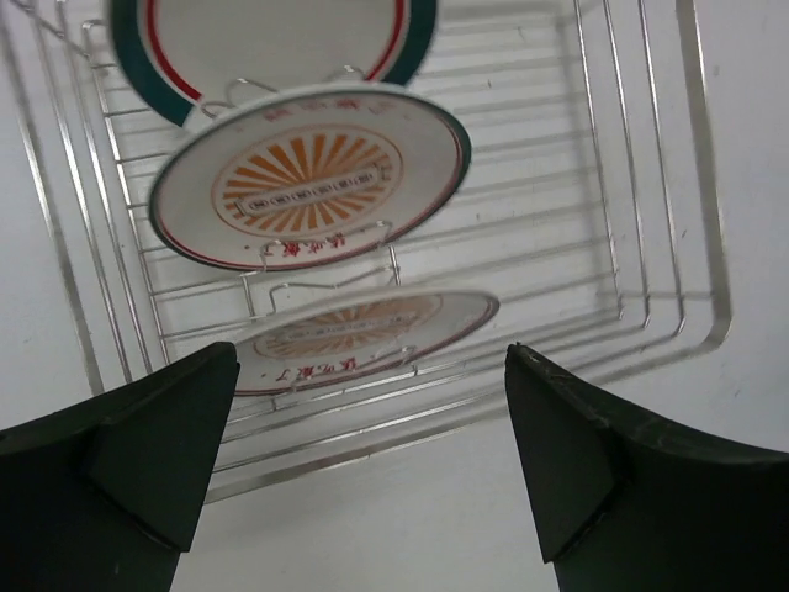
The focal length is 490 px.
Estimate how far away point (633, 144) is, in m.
0.435
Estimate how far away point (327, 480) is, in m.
0.386
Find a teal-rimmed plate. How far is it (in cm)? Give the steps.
Position in the image: (179, 49)
Edges: (118, 63), (419, 63)
Size in the image = 419 − 118 = 301 px
Actual size ≈ 17.1 cm
Distance from the camera = focal length × actual size / size in the image = 490 × 17.1 / 301 = 27.8 cm
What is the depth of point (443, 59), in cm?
38.9
